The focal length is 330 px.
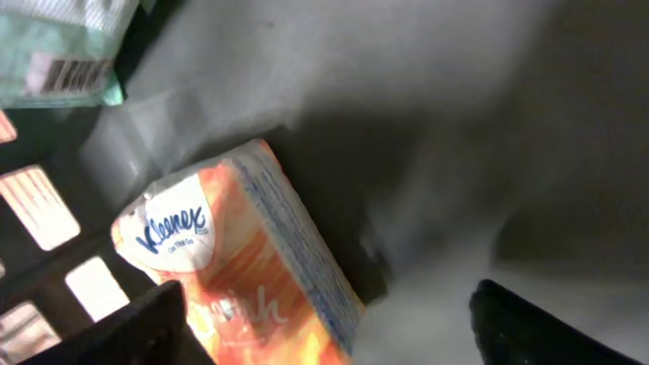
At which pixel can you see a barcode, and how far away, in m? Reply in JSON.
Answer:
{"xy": [79, 76], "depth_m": 0.087}

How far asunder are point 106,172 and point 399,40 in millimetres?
112

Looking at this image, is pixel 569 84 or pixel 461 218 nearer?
pixel 569 84

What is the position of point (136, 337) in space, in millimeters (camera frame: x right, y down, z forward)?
(-43, 35, 74)

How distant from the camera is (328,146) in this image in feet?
0.34

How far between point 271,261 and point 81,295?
7.1 cm

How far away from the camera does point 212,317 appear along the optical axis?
97 mm

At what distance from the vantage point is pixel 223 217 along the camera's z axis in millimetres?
90

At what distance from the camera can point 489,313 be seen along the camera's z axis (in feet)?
0.28

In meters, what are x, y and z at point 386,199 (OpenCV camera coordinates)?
(0.019, 0.005, 0.107)

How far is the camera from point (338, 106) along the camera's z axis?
10.0cm

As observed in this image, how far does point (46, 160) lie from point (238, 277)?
0.08 metres

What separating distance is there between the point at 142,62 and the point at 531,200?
13.0cm

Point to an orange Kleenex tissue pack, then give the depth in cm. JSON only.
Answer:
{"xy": [233, 274], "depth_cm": 9.3}

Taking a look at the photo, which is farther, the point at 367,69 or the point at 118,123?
the point at 118,123

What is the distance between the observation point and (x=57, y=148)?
11.2 cm

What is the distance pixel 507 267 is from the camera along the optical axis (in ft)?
0.35

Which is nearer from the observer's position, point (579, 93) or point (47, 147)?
point (579, 93)

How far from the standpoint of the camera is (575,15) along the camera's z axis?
7.9cm
